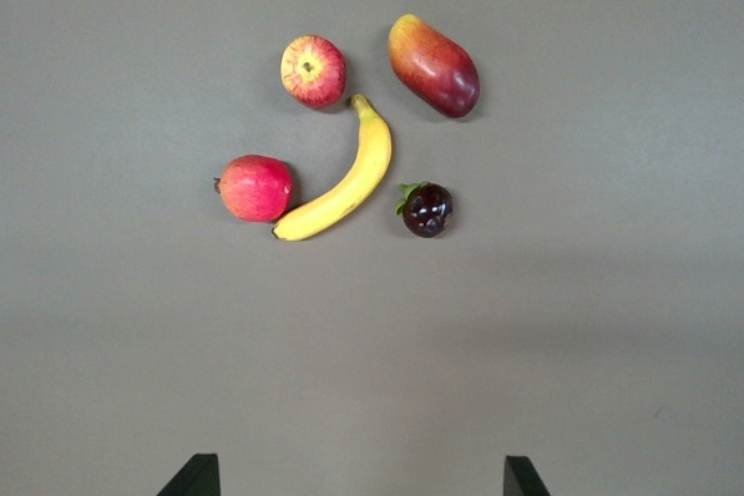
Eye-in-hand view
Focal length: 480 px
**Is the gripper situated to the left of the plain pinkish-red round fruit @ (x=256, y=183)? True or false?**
false

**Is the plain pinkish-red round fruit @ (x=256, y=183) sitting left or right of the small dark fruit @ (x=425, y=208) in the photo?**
left

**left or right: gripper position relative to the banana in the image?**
right

